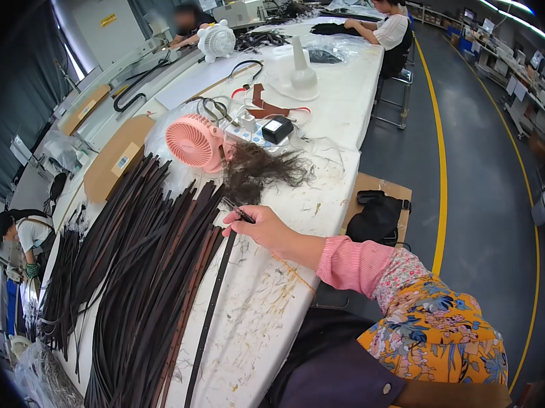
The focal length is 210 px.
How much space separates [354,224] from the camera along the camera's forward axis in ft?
2.109

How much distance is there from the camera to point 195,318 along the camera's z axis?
38.0 centimetres

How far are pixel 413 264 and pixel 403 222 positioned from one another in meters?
0.460

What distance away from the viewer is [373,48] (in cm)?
89.6

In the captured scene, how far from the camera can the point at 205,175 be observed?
0.579 metres

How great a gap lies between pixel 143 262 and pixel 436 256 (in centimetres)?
145.7

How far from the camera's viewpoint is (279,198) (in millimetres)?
486

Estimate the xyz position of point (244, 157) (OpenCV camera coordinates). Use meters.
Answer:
(-0.078, -0.128, 0.563)

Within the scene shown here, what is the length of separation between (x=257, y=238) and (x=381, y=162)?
4.487 feet

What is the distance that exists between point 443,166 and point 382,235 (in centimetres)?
135.5

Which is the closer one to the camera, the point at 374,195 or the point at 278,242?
the point at 278,242

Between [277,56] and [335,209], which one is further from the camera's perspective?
[277,56]

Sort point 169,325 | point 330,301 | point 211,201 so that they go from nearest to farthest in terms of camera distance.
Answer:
point 169,325, point 211,201, point 330,301

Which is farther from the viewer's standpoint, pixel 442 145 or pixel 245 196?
pixel 442 145

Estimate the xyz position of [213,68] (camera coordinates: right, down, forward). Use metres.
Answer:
(-0.384, -0.858, 1.076)

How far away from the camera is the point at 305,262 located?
33.7 centimetres

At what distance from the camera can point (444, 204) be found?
111.5cm

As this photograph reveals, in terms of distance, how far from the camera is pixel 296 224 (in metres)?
0.444

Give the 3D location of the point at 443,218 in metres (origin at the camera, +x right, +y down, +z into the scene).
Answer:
(1.165, 0.089, 1.068)

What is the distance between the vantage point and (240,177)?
527mm

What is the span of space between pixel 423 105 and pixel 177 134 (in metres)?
2.482

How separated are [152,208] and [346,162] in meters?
0.542

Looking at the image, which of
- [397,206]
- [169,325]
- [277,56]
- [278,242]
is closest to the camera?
[278,242]
